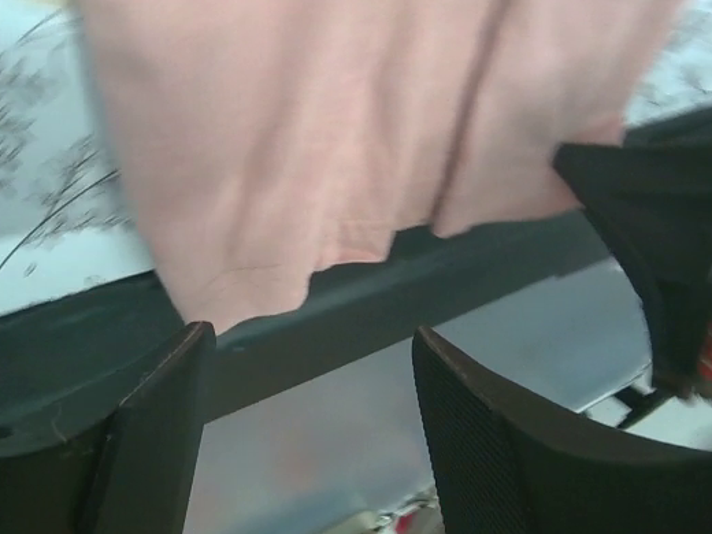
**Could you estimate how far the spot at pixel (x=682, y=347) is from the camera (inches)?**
8.3 inches

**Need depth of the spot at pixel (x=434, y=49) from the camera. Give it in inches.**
7.5 inches

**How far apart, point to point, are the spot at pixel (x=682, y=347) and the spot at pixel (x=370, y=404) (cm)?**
22.7 centimetres

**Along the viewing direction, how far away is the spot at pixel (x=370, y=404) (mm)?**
394 millimetres

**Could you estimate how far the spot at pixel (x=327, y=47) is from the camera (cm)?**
16.6 centimetres

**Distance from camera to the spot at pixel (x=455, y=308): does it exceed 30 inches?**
no

